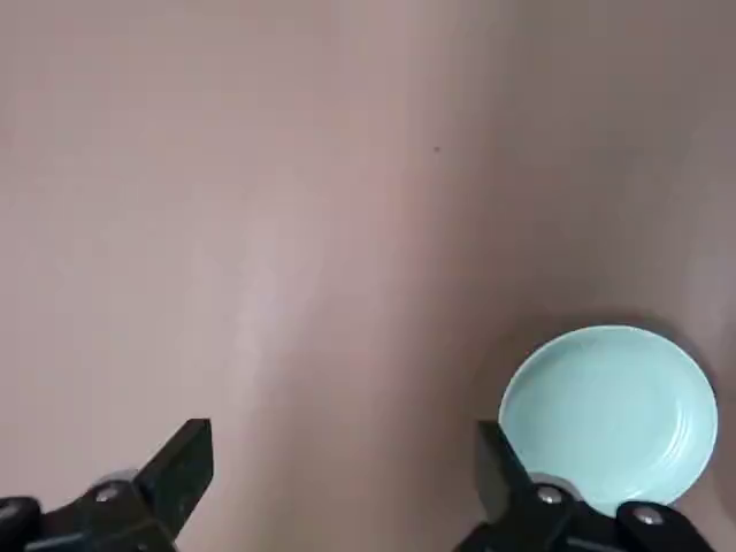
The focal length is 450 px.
<question>What's the lateral misalignment of the blue plate seen at (610,411) relative to the jaws?</question>
<answer>24.3 cm to the right</answer>
<question>If the gripper moves 10 cm in the direction it points, is it still short of the blue plate seen at (610,411), or not? Reply YES or NO.</question>
<answer>YES</answer>
